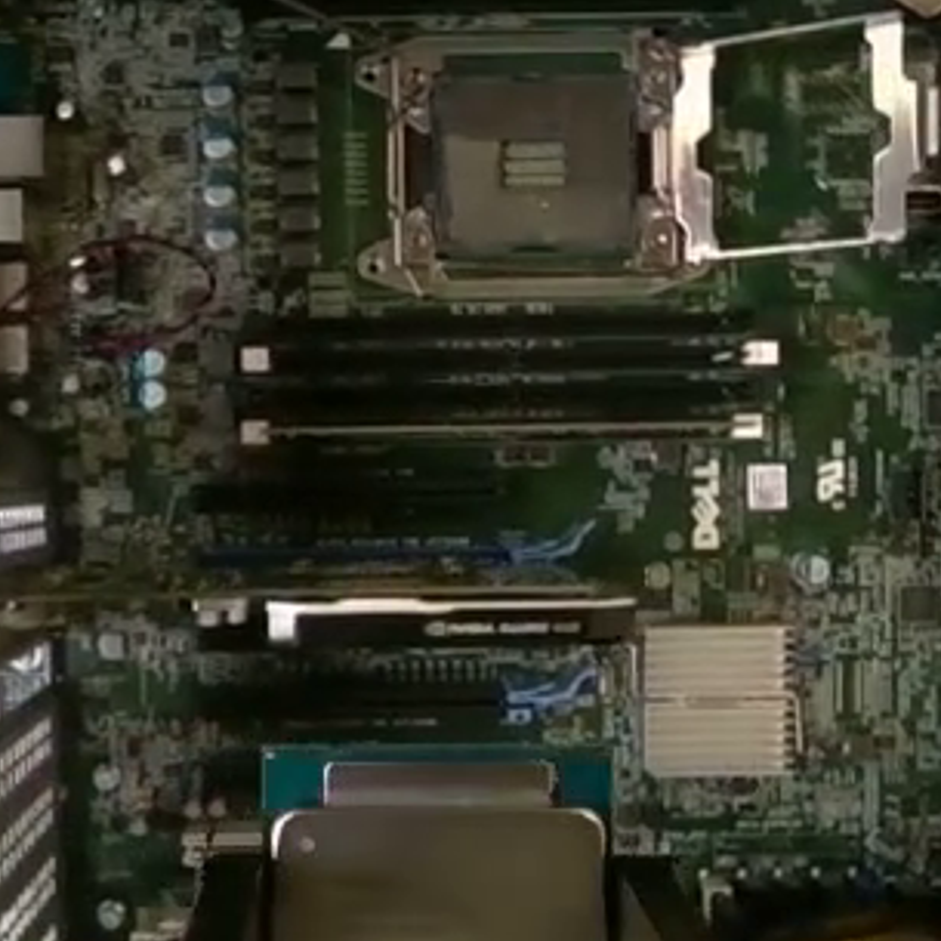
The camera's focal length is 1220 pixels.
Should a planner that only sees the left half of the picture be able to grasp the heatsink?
No

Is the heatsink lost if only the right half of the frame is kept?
No

